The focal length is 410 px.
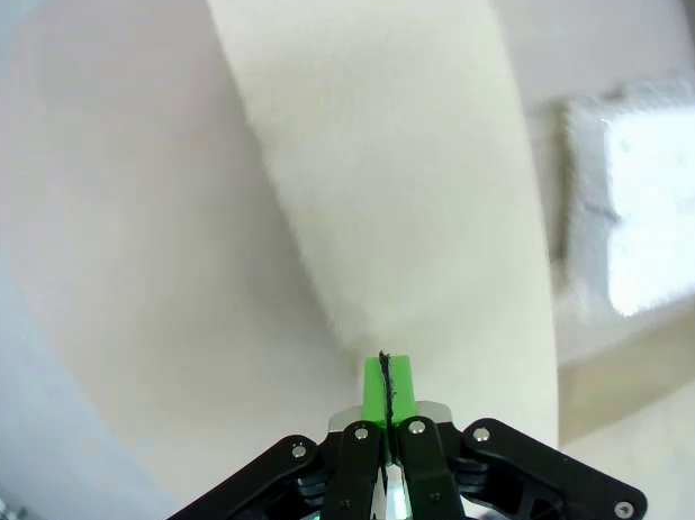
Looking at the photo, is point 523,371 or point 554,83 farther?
point 554,83

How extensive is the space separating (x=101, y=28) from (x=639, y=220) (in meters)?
0.432

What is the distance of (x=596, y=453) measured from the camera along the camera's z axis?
258mm

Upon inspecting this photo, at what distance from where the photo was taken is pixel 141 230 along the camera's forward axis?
0.316 m

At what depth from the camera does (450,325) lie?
0.212 metres

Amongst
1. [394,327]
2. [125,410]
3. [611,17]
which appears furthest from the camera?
[125,410]

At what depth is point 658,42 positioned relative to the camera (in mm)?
238

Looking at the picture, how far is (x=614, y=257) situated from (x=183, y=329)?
1.172 feet

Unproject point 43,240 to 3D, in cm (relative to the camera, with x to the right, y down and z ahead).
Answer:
(-30.0, -1.9, 32.3)

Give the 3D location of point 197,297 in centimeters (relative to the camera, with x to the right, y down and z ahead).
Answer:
(-13.0, 3.2, 33.7)

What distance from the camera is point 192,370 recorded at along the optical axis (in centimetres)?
36.7

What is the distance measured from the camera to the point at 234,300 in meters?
0.337

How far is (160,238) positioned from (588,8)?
40.0 cm

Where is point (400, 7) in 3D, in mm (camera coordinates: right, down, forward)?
(24, -113, 157)

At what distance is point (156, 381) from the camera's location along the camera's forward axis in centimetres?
37.4

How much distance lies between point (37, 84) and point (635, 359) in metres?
0.618

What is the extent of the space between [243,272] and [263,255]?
0.93 inches

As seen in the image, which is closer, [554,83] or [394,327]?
[394,327]

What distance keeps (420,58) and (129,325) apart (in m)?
0.341

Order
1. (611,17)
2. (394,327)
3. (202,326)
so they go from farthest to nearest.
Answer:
(202,326) → (611,17) → (394,327)

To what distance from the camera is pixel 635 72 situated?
0.823 ft

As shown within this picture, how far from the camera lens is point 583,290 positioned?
298 mm

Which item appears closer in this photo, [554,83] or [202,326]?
[554,83]
